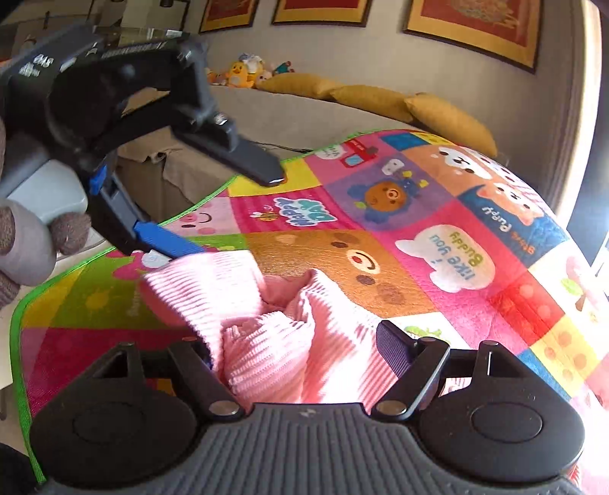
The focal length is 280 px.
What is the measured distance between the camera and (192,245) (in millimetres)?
199

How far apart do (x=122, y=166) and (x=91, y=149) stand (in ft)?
4.756

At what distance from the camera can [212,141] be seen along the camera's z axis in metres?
0.108

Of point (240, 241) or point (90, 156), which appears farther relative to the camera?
point (240, 241)

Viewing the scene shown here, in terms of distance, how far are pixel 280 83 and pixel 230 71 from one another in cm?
47.8

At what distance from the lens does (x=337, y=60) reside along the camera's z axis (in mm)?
1277

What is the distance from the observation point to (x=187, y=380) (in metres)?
0.066

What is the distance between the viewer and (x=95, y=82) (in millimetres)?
77

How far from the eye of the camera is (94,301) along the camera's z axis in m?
0.200

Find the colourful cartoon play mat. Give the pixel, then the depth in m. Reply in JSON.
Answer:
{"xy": [419, 213], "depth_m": 0.493}

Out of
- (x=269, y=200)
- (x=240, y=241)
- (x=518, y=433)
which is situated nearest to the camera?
(x=518, y=433)

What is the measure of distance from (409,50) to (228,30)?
4.697 ft

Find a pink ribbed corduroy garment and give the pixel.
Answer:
(274,343)

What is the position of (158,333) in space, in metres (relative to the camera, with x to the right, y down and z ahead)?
(-0.116, 0.060, 0.192)

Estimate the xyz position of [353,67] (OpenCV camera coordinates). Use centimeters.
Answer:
(23.6, -99.3, 124.6)

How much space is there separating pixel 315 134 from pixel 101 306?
125.8cm

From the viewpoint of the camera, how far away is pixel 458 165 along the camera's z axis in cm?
53.2

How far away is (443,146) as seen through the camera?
1.974 ft

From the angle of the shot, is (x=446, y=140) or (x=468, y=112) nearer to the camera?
(x=446, y=140)
